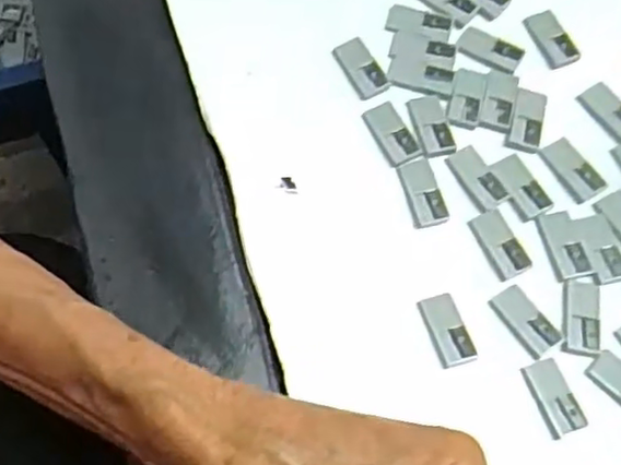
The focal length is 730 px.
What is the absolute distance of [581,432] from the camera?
273 mm

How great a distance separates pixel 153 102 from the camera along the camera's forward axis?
11.58 inches

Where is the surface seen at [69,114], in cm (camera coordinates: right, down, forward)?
(-10.0, -4.9, 29.3)

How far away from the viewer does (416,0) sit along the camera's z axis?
0.333m

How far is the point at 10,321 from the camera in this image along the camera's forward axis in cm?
21.5

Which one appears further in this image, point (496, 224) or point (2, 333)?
point (496, 224)

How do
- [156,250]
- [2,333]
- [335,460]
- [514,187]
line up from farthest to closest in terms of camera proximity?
[514,187] → [156,250] → [2,333] → [335,460]

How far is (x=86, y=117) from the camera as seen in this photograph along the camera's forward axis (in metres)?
0.291

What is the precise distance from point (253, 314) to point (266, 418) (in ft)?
0.242

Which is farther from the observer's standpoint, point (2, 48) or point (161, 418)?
point (2, 48)

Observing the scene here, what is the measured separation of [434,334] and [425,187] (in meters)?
0.061

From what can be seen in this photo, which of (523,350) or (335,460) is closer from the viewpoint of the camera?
(335,460)

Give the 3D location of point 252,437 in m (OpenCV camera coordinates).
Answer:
(-0.016, 0.054, 0.193)

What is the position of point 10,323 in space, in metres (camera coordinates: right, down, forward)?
(-0.092, 0.028, 0.215)

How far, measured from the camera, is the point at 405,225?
297 mm

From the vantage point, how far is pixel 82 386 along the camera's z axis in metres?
0.211

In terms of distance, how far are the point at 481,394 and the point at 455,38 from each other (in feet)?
0.508

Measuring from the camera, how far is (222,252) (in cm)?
27.5

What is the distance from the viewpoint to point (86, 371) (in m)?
0.207

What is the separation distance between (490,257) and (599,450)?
0.259ft

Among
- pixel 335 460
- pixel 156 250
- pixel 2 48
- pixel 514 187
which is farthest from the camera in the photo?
pixel 2 48

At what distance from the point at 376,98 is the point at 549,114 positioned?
73mm

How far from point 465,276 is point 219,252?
96 millimetres
